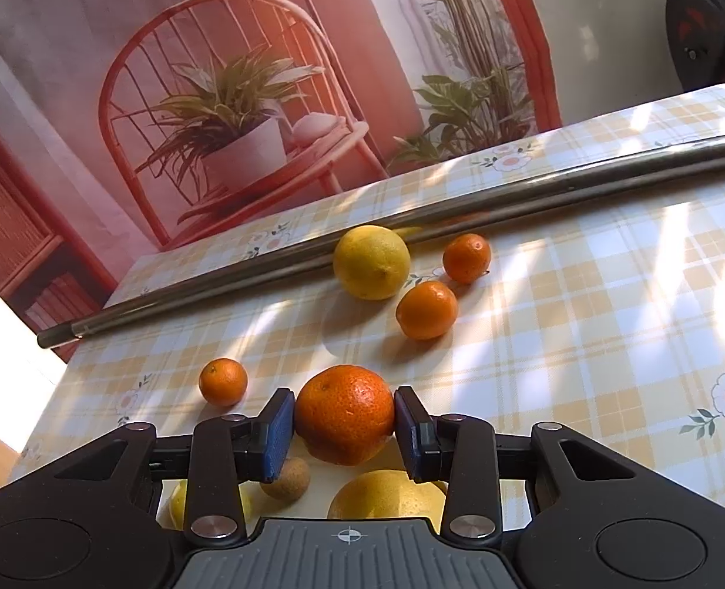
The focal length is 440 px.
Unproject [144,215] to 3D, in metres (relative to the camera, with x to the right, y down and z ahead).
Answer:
(-0.369, -0.134, 0.673)

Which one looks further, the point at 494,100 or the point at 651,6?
the point at 651,6

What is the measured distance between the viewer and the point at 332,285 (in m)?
0.376

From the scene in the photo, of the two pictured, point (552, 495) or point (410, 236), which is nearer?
point (552, 495)

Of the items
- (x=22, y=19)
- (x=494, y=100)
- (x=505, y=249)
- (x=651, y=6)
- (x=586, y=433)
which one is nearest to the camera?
(x=586, y=433)

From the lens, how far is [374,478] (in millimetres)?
172

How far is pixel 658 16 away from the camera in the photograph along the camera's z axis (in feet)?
3.041

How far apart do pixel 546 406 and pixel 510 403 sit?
0.068ft

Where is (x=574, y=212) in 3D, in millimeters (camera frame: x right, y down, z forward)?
(167, -64, 312)

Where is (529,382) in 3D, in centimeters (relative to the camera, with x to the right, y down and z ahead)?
(9.4, 4.9, 23.2)

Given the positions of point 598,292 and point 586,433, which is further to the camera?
point 598,292

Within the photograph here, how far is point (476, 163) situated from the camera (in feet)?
1.418

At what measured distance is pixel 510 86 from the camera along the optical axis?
83.4cm

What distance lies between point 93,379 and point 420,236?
0.402 meters

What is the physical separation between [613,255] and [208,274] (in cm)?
36.8

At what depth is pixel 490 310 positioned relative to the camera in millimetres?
282

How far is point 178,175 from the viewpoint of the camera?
664mm

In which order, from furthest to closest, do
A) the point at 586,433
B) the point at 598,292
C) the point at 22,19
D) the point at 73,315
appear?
the point at 73,315 > the point at 22,19 > the point at 598,292 > the point at 586,433

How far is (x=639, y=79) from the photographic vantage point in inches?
42.77

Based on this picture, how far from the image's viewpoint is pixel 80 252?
0.636m

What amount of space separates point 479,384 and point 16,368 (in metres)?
1.330

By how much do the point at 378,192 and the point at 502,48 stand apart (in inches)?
23.12

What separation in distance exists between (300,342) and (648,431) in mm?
254
